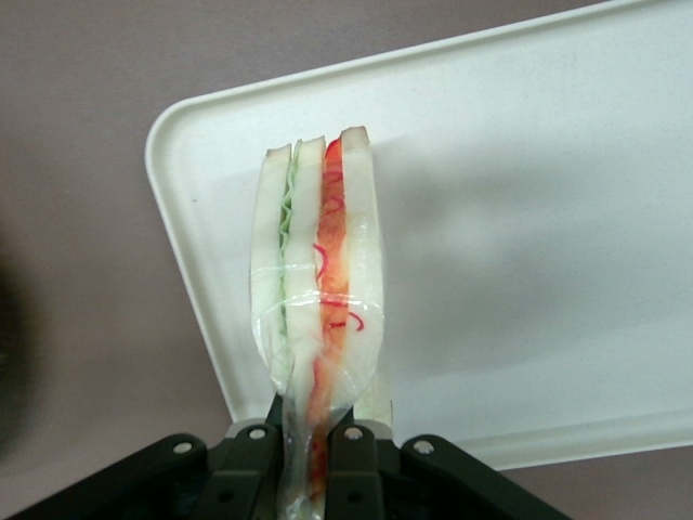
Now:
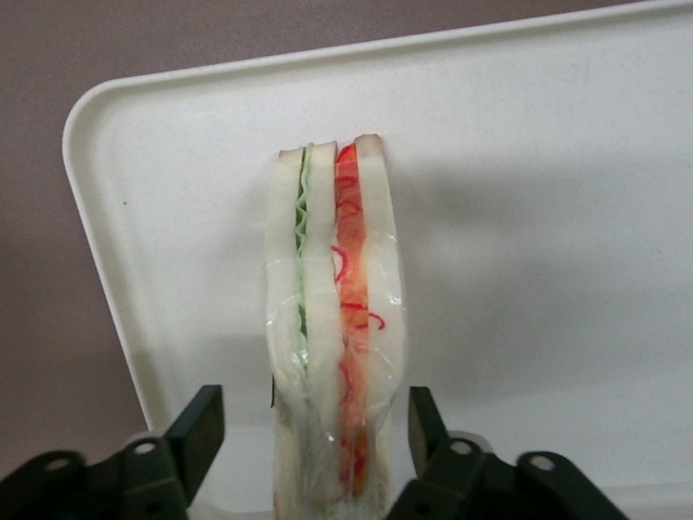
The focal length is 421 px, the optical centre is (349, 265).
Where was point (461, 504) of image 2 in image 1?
on the gripper
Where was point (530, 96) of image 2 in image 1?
[527, 84]
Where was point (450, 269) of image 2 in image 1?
[470, 235]
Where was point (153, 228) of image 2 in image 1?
[218, 219]
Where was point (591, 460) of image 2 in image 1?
[604, 395]
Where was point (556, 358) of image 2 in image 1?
[566, 306]
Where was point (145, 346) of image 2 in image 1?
[216, 320]
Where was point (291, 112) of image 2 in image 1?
[329, 113]
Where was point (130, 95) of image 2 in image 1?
[197, 111]
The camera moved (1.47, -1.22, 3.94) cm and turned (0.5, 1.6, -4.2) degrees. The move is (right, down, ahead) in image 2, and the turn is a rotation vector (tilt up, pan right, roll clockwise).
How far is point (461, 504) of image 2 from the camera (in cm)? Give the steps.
Match in image 1: it moves with the camera, so can't triangulate
Estimated depth ≈ 8.4 cm
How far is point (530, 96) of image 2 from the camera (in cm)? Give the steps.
Match in image 1: (527, 84)
Lens distortion: small
Corrected for the turn = (527, 84) rotated by (-0.5, -1.6, 4.2) degrees = (525, 103)
Disparity in y = 103 − 96 = 7 px, too small to triangulate
Estimated depth ≈ 18.4 cm
